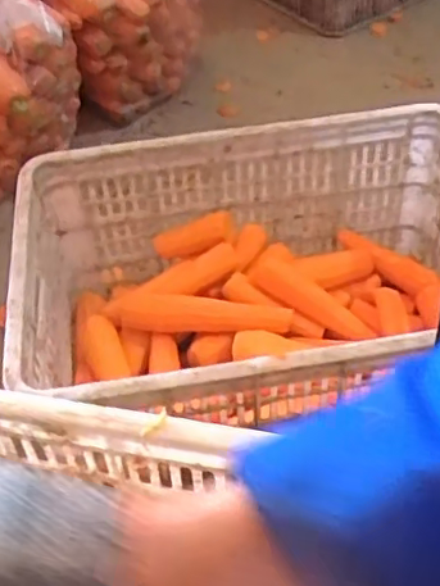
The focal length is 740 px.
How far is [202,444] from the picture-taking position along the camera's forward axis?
0.55 meters

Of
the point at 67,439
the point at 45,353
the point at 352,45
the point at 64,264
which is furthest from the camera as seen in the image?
the point at 352,45

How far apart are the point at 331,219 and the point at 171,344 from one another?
286mm

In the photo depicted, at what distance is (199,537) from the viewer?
0.27 metres

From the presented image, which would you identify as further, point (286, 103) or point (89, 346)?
point (286, 103)

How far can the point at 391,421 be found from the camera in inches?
11.26

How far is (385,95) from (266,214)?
1.978 feet

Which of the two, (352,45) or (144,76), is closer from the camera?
(144,76)

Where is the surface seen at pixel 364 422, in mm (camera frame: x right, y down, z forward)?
(57, 50, 289)

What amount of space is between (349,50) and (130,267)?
796mm

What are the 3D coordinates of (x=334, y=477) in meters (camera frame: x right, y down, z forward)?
(0.042, 0.067, 0.271)

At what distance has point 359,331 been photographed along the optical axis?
2.991 ft

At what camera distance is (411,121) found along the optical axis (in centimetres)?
88.1

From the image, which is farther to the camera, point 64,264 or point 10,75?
point 10,75

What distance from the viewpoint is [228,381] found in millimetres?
644

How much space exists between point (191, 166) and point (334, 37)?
0.84m

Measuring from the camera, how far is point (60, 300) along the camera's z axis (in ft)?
2.96

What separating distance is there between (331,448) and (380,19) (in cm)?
154.7

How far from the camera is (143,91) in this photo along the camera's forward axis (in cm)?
138.6

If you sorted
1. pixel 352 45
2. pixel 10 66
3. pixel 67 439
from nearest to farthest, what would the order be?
pixel 67 439 → pixel 10 66 → pixel 352 45

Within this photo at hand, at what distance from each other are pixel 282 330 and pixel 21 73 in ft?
1.90

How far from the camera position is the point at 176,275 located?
94.1 cm

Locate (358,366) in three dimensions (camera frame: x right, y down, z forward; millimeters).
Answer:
(125, 66, 665)
